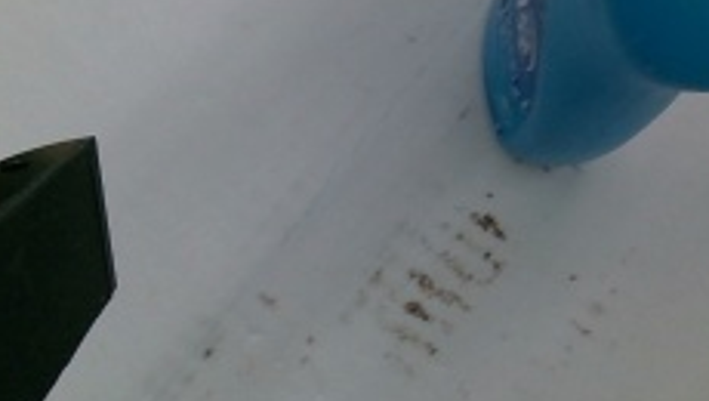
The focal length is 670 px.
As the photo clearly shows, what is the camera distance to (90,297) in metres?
0.09

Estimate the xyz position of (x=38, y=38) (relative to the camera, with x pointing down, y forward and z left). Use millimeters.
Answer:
(-71, 290, 138)

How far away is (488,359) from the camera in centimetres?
27.2

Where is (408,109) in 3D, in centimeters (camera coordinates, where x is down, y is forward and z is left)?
(-3.9, 28.1, -2.3)

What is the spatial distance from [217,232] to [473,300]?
0.11 meters

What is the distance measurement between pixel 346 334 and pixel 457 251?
0.184 feet

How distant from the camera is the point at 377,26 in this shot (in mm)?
284

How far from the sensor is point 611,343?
270 mm

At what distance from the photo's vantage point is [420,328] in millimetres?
274

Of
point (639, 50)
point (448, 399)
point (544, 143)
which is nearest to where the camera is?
point (639, 50)

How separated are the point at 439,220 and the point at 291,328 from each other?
74 mm

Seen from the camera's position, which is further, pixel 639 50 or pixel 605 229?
pixel 605 229

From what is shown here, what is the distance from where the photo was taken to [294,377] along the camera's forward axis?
0.902 feet

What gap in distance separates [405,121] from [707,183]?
0.418ft

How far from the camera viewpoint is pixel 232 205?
28.1 cm

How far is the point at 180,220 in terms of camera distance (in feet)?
0.92

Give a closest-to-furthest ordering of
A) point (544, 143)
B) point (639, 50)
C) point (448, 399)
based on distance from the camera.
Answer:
point (639, 50) → point (544, 143) → point (448, 399)

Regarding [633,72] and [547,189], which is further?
[547,189]

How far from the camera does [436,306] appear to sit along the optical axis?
27.4cm

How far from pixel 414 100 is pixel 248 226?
0.09 m

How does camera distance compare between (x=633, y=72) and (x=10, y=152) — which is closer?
(x=633, y=72)

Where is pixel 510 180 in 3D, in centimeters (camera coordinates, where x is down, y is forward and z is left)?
(-0.9, 27.7, -6.5)

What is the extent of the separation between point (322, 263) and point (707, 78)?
175 millimetres
